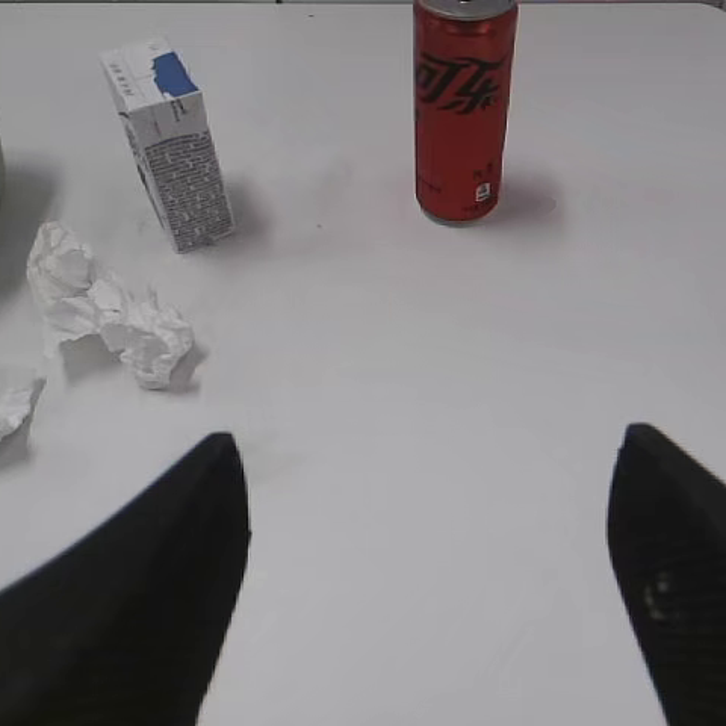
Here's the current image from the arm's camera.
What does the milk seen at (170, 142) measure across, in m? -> Roughly 0.045 m.
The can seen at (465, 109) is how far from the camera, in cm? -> Roughly 41.0 cm.
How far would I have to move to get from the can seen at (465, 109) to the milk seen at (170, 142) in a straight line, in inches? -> Roughly 6.4 in.
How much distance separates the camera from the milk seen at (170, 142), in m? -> Roughly 0.404 m.
